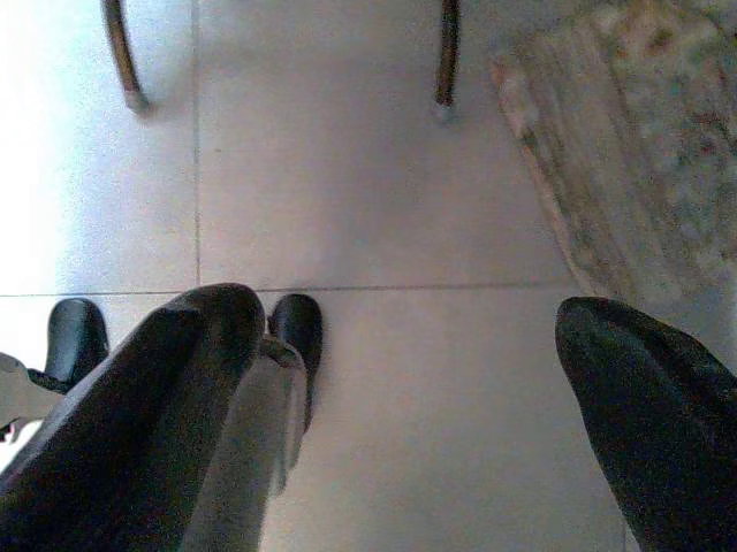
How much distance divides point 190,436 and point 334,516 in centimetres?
62.8

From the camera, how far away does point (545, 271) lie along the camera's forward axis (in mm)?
641

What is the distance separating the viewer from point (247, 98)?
61.2cm

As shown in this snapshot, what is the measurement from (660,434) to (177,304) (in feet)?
0.260

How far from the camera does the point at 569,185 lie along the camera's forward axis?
25.32 inches

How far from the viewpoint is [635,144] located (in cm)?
64.2

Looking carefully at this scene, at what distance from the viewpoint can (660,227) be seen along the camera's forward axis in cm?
64.6

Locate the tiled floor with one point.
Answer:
(380, 173)

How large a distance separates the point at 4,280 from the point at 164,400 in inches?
27.31

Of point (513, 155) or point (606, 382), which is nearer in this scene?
point (606, 382)

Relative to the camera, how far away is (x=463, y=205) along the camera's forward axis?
2.077 feet

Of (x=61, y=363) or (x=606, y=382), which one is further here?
(x=61, y=363)

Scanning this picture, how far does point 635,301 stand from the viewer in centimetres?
65.0

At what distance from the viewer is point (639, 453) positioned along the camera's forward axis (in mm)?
73

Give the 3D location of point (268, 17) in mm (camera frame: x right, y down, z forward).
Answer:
(-133, -338, 619)

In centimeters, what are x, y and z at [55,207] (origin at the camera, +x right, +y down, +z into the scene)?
(-40.6, -8.3, 60.2)

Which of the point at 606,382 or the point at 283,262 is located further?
the point at 283,262

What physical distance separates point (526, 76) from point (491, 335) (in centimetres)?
35.8

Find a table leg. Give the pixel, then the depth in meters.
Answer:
(448,59), 0.564 meters
